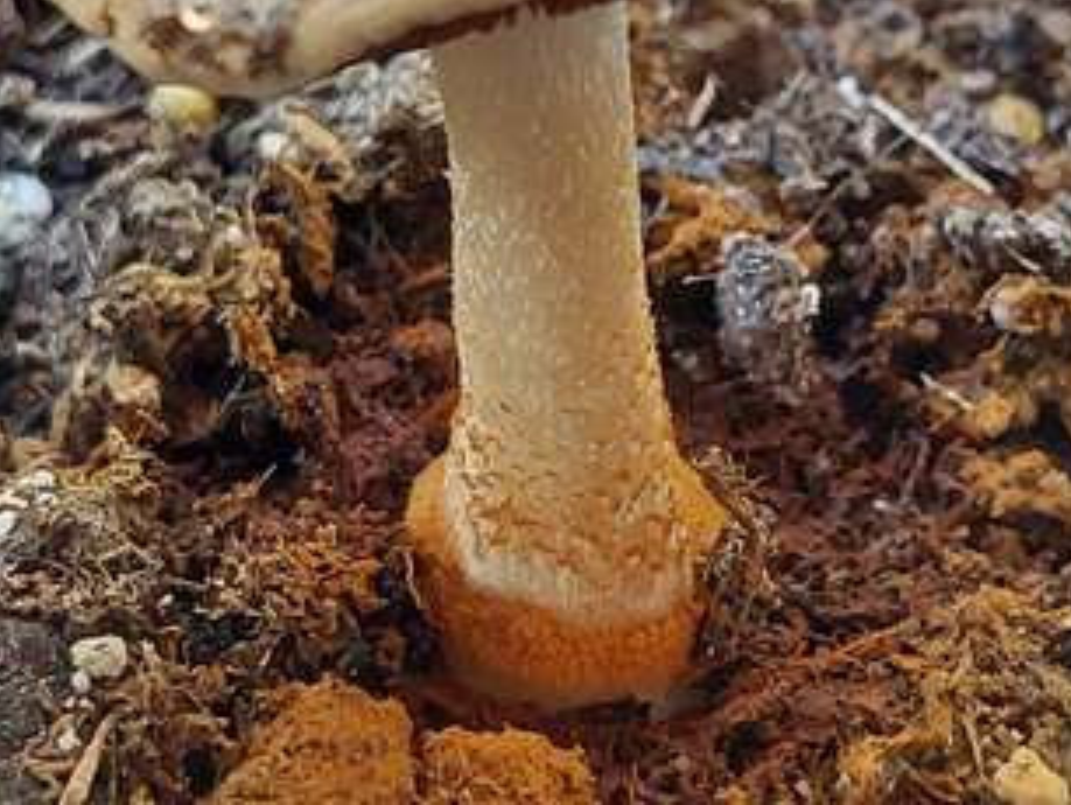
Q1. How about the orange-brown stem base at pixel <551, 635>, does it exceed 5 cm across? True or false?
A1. false

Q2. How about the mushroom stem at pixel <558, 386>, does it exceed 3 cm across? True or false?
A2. false

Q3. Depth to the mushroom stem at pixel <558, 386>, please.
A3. It's roughly 24.1 cm from the lens.

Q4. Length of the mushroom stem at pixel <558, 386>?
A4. around 4.7 cm

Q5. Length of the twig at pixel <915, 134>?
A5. I make the twig at pixel <915, 134> about 1.7 cm.

